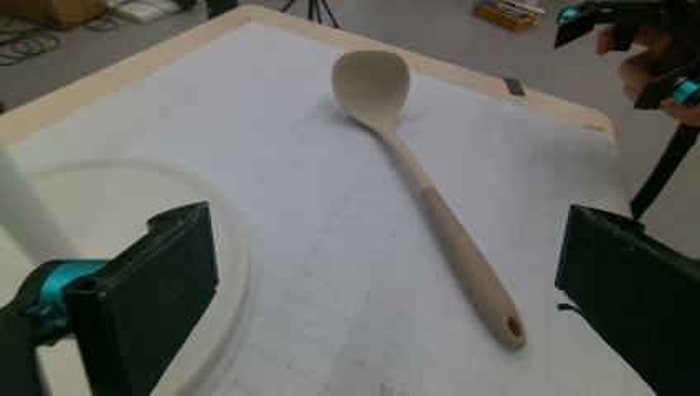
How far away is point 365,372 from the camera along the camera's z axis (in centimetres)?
20.4

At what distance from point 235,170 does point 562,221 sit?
11.47 inches

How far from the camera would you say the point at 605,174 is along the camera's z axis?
38.1cm

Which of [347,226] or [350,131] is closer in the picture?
[347,226]

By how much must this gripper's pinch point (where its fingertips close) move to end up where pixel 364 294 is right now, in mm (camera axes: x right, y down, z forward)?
(0, 57, 126)

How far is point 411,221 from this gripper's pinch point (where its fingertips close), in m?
0.185

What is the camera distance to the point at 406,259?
0.265 metres

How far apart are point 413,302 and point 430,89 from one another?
0.309 metres

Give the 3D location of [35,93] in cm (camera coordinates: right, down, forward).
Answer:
(-120.6, -40.3, 136.3)

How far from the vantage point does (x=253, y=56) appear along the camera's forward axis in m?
0.463

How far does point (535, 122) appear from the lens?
17.25 inches

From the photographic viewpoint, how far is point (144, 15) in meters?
1.824

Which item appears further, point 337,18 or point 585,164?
point 337,18

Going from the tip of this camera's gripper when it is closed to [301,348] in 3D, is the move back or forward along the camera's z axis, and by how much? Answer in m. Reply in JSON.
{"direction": "forward", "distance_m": 0.095}

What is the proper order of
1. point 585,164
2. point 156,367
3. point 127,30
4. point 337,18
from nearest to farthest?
point 156,367
point 585,164
point 127,30
point 337,18

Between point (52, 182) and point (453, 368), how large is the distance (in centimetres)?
30.0

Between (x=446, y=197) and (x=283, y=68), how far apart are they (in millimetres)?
269

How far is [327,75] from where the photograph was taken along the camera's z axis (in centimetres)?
45.6

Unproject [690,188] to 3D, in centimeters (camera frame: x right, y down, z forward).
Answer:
(135.4, -3.7, 141.5)

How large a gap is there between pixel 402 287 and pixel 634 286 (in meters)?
0.183

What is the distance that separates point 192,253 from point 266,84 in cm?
37.5

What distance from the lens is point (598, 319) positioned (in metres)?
0.081

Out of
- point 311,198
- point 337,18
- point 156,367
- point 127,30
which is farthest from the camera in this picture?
point 337,18

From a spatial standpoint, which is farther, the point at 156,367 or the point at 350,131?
the point at 350,131

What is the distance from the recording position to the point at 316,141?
1.160ft

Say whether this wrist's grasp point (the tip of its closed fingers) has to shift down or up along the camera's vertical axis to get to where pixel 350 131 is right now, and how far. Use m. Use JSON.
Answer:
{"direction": "up", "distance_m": 0.077}

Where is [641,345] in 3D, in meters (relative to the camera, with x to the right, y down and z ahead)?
(0.057, 0.029, 0.070)
